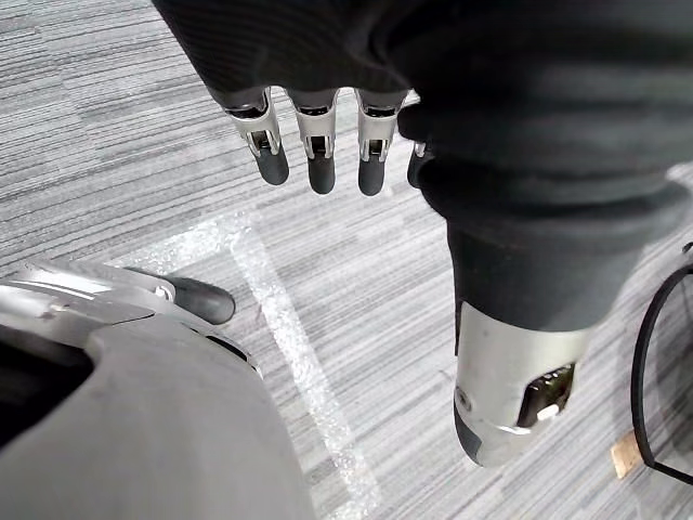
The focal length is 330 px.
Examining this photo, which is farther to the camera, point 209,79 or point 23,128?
point 23,128

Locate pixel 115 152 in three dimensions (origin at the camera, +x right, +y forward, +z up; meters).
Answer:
(-0.340, 0.466, 0.167)

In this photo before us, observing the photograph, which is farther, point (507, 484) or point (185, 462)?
point (507, 484)

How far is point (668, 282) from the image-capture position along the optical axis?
0.932 metres

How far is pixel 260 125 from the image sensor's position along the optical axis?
0.462ft

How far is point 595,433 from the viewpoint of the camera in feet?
2.783

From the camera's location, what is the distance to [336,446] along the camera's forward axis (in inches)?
23.92

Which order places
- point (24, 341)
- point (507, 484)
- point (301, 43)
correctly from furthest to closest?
point (507, 484), point (24, 341), point (301, 43)

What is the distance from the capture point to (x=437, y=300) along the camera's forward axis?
2.194ft

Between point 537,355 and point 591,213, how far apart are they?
34 mm

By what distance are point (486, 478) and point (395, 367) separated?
1.168ft

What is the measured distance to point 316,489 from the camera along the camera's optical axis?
597 millimetres

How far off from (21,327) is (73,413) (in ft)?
0.224

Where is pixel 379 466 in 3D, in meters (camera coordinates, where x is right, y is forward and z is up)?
(0.047, 0.639, -0.382)

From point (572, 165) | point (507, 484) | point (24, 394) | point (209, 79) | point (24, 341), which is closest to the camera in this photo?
point (572, 165)

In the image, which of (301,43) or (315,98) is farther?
(315,98)

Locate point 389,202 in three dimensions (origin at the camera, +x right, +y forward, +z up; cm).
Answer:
(6.4, 61.9, 12.9)

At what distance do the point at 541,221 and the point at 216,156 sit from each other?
0.544 meters

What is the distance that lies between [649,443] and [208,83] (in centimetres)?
130.9

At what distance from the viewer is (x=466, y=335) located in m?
0.081

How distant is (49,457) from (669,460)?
1.443 meters

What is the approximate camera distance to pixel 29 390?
124 mm

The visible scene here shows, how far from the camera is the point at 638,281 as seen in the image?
35.22 inches
